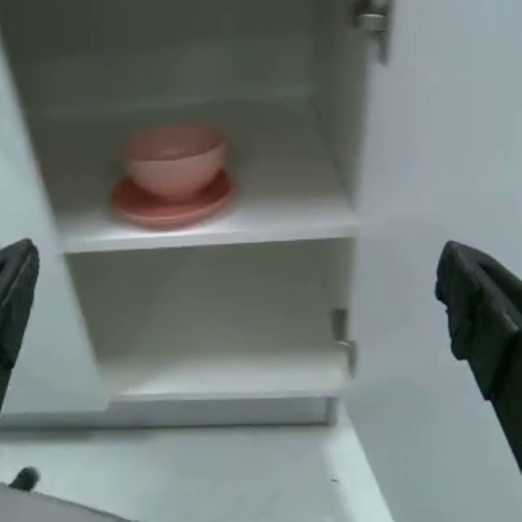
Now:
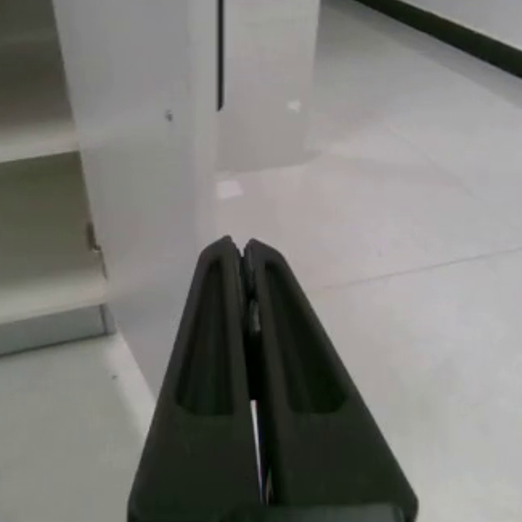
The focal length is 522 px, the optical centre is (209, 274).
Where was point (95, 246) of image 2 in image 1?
[345, 339]
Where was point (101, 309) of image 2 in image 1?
[330, 400]
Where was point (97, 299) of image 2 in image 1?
[331, 391]
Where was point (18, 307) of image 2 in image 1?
[244, 385]
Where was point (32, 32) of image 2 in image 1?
[288, 88]
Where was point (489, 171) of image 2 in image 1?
out of view
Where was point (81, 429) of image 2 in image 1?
out of view
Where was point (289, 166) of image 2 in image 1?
out of view
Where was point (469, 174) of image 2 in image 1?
out of view
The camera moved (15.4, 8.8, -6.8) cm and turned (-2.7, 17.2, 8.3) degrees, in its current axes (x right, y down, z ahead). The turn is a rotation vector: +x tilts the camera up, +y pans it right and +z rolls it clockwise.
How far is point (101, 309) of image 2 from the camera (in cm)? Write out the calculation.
In image 1: (330, 400)
Lens distortion: small
Corrected for the turn = (330, 400) rotated by (2.7, -17.2, -8.3) degrees = (186, 364)
Disparity in x = 186 − 101 = 85 px
Pixels from centre = 186 − 209 = -23 px
Depth = (focal length × move right − pixels from centre × move ahead) ÷ disparity = (522 × 15.4 − (-23) × (-6.8)) ÷ 85 = (8038.8 − 156.4) ÷ 85 = 7882.4 ÷ 85 = 92.7 cm
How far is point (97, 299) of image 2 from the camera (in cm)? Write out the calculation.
In image 1: (331, 391)
Lens distortion: small
Corrected for the turn = (331, 391) rotated by (2.7, -17.2, -8.3) degrees = (185, 356)
Disparity in x = 185 − 97 = 88 px
Pixels from centre = 185 − 209 = -24 px
Depth = (focal length × move right − pixels from centre × move ahead) ÷ disparity = (522 × 15.4 − (-24) × (-6.8)) ÷ 88 = (8038.8 − 163.2) ÷ 88 = 7875.6 ÷ 88 = 89.5 cm
